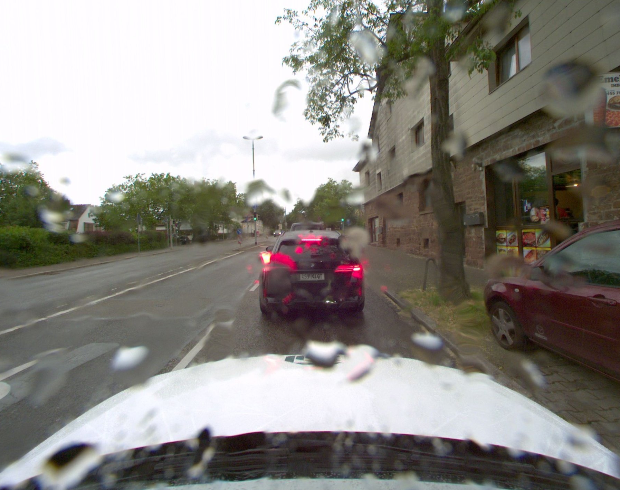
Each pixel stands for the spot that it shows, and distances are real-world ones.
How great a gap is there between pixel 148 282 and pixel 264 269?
243 inches

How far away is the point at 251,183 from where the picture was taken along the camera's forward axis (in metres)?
31.7

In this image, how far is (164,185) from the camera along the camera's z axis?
56.9 meters

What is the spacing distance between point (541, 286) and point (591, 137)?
4762mm

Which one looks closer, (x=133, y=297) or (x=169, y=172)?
(x=133, y=297)

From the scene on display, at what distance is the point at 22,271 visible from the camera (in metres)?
16.0

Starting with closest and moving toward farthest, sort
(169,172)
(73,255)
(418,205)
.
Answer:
1. (418,205)
2. (73,255)
3. (169,172)

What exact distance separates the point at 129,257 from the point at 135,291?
1611 centimetres

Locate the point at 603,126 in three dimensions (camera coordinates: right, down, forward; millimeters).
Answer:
(4704, -1886, 5326)

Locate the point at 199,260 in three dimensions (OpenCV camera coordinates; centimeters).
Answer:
(-573, 75, 1726)

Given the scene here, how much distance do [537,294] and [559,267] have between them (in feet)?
1.05

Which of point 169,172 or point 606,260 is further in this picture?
point 169,172

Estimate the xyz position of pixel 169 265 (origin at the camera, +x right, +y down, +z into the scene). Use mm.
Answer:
(-6482, 889, 15438)

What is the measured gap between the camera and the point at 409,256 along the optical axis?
1519 cm

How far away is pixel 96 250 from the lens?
75.8ft

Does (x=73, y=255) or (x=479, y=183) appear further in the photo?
(x=73, y=255)

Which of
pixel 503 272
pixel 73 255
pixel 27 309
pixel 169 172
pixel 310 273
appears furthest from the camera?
pixel 169 172

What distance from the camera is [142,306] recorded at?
695 centimetres

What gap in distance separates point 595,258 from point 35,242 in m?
23.0

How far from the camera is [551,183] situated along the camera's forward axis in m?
9.17

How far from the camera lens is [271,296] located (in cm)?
540

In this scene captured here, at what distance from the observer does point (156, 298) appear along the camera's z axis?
25.7 feet

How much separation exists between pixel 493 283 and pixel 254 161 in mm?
30298
